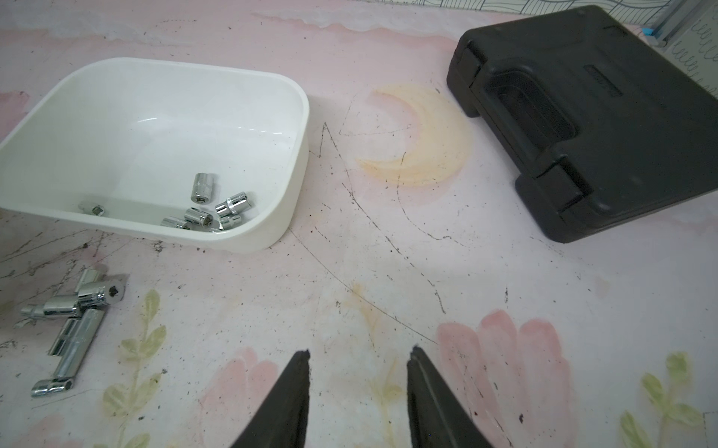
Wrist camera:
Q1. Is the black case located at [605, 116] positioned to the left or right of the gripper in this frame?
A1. Hmm, right.

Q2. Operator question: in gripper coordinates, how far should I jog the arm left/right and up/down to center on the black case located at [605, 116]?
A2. Move the gripper 22 centimeters right and 6 centimeters up.

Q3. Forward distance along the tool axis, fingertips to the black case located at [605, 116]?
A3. Around 18 centimeters forward.

